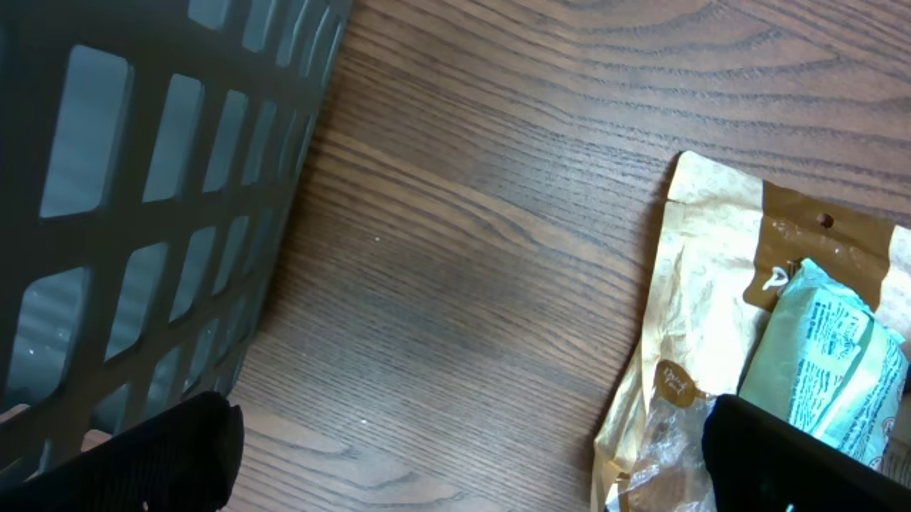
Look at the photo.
To be level with the teal packet located at x=827, y=370, the gripper must still advance 8.1 cm.
Aligning the TCP with the teal packet located at x=827, y=370 requires a shift to the right.
